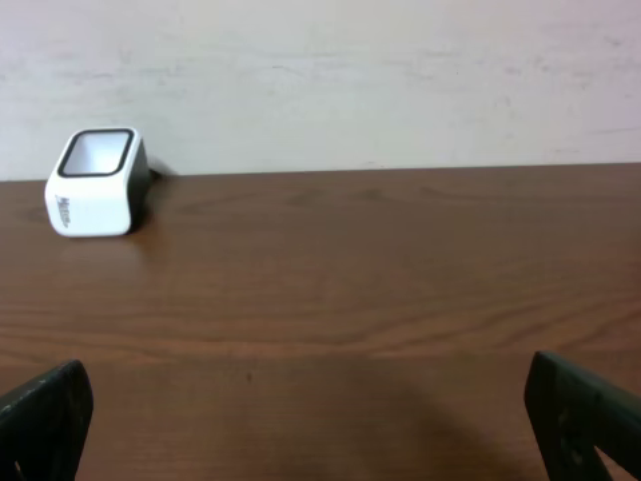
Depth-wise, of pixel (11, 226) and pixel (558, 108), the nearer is pixel (11, 226).
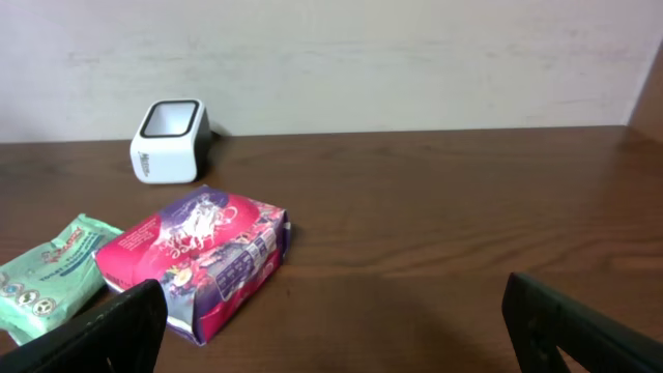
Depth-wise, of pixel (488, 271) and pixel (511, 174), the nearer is pixel (488, 271).
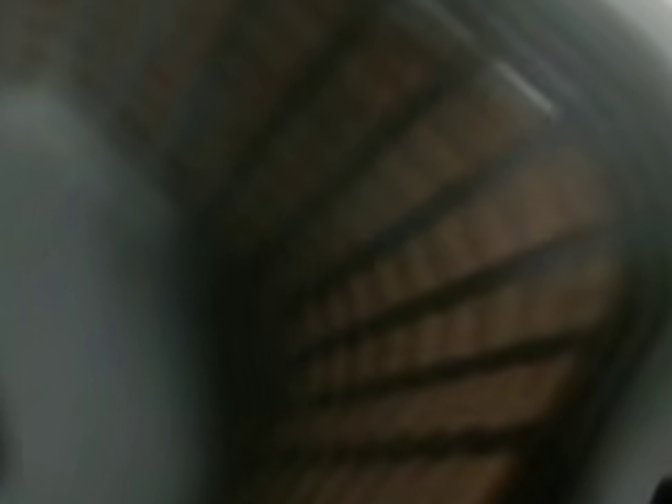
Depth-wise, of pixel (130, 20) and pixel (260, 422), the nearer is pixel (130, 20).
